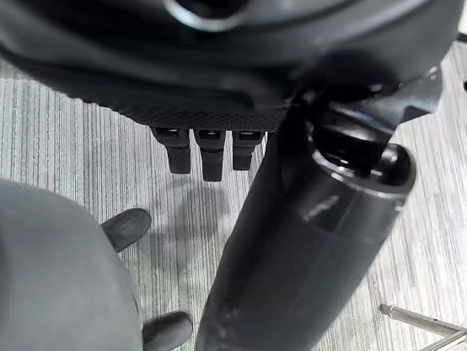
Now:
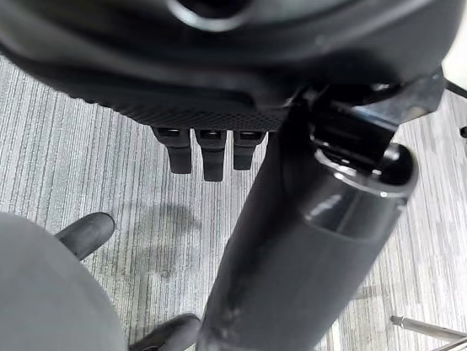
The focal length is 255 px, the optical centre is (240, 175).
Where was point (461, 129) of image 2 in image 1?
[465, 83]
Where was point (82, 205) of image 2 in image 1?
hidden
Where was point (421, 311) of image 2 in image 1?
[416, 295]
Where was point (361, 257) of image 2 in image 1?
on the gripper
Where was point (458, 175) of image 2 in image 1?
[461, 137]
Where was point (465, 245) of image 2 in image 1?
out of view
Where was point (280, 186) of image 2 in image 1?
on the gripper
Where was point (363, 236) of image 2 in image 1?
on the gripper
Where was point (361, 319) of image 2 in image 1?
[342, 312]
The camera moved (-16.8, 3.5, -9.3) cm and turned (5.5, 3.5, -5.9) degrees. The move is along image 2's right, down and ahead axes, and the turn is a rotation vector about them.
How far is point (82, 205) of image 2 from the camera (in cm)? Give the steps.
Match in image 1: hidden, so can't triangulate
Estimated depth: about 54.3 cm
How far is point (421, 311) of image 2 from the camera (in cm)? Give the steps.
Match in image 1: (416, 295)
Lens distortion: small
Corrected for the turn = (416, 295) rotated by (-5.5, -3.5, 5.9) degrees = (388, 338)
Shift in x = 388 - 421 = -33 px
Pixels from centre = 388 - 240 = 148 px
Depth = (focal length * move right - pixels from centre * move ahead) / shift = (255 * (-16.8) - 148 * (-9.3)) / (-33) = (-4284 - (-1376.4)) / (-33) = -2907.6 / (-33) = 88.1 cm
